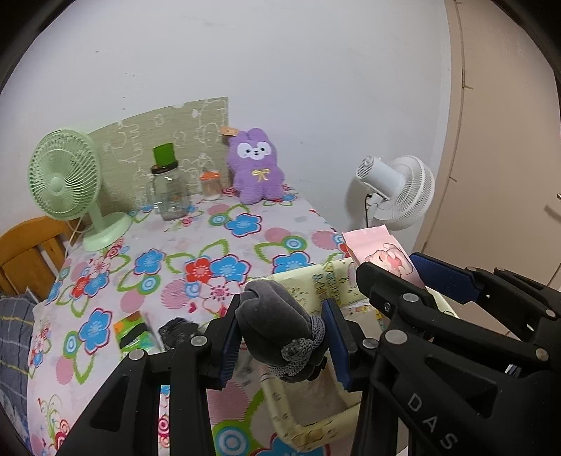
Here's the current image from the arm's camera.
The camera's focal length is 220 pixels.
The distance from the camera to the floral tablecloth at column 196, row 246 comes out to 16.2in.
Measured point to point, the pale yellow fabric basket at column 316, row 424 and the green packet at column 135, row 333 are 9.9in apart.
Of the purple plush bunny and the green packet, the one farther from the camera is the purple plush bunny.
Side to side, the width of the purple plush bunny is about 4.8in.
